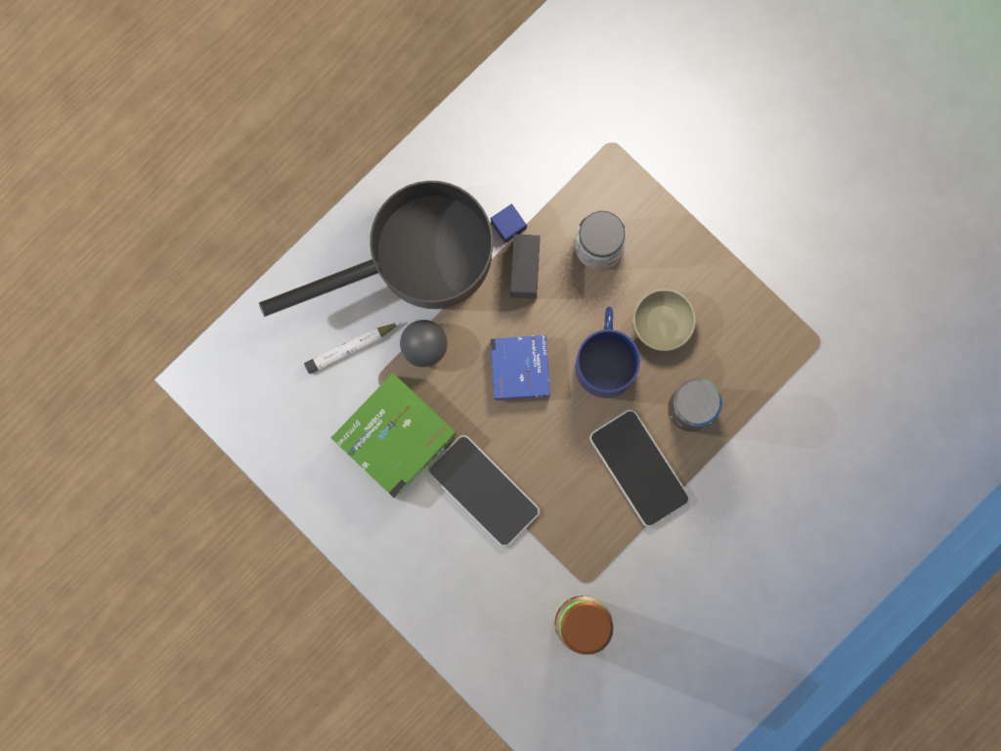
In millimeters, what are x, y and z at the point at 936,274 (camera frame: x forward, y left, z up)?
(3093, -618, 143)

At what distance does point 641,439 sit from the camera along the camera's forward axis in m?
3.066

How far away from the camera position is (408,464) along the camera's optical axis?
3024mm

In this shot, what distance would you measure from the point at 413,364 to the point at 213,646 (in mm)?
1027

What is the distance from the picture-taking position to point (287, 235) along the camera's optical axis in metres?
3.928

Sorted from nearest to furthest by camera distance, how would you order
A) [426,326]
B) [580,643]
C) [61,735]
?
[580,643] < [426,326] < [61,735]

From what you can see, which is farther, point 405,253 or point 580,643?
point 405,253

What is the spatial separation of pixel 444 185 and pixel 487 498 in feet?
1.445

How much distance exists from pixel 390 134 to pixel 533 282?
3.241 ft

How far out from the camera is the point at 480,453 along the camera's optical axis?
3.067m

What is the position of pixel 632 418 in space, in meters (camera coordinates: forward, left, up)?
(3.069, -0.186, -0.060)

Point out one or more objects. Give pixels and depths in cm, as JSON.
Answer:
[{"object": "mug", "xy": [607, 361], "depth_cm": 308.1}, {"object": "phone", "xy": [639, 468], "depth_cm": 306.3}]

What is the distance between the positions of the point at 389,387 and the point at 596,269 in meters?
0.339

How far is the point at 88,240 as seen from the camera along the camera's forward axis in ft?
12.896

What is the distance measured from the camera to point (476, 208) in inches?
120.27

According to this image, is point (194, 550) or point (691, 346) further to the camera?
point (194, 550)

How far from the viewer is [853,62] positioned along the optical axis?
3.122 m

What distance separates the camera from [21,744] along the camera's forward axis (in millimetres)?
3851
